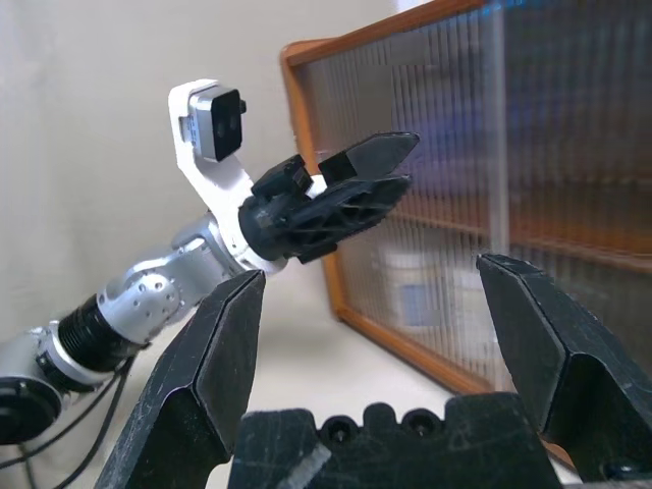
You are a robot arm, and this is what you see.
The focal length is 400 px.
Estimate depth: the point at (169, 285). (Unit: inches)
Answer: 11.0
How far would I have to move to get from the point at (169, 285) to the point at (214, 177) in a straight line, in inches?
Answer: 3.3
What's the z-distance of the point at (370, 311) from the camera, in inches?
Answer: 16.4
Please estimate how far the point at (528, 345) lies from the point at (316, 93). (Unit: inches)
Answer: 13.5
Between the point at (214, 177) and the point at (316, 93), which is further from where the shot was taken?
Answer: point at (316, 93)
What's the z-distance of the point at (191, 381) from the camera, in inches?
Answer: 2.7
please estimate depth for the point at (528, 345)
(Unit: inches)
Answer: 3.1
